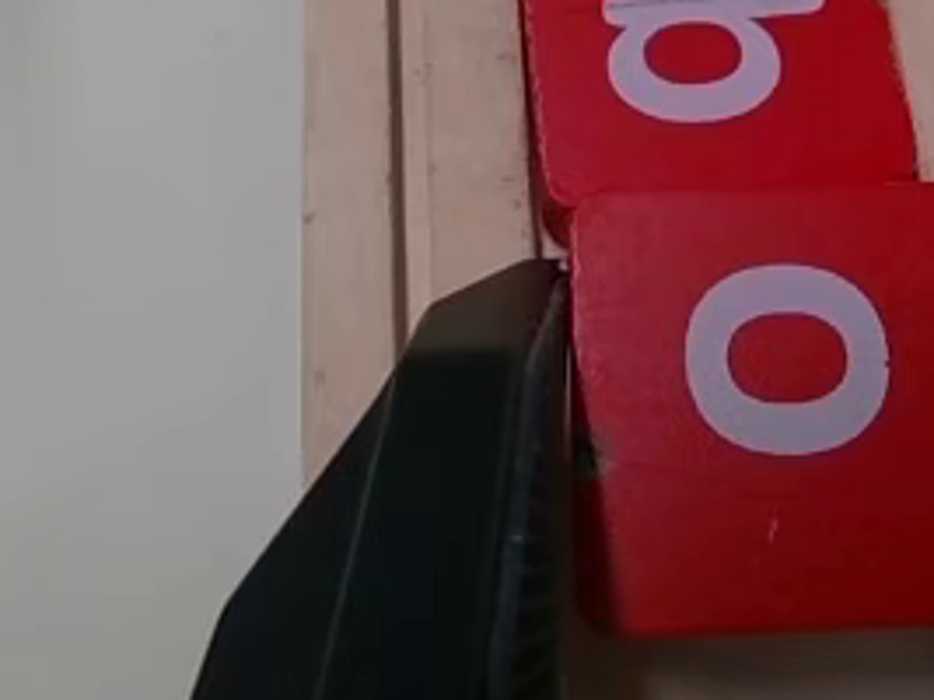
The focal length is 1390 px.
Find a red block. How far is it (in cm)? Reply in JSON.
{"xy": [788, 355], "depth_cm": 8.9}
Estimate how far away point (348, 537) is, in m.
0.068
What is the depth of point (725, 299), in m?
0.091
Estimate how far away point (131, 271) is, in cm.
11.9
